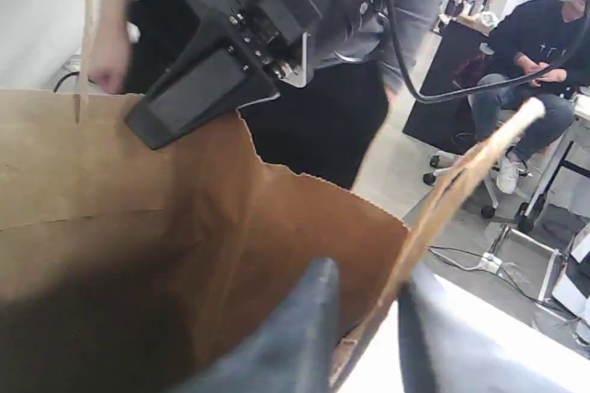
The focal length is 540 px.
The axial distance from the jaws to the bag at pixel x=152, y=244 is 15.3 cm.
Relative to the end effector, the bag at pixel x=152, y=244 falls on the left.
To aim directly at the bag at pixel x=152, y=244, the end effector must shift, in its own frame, down.
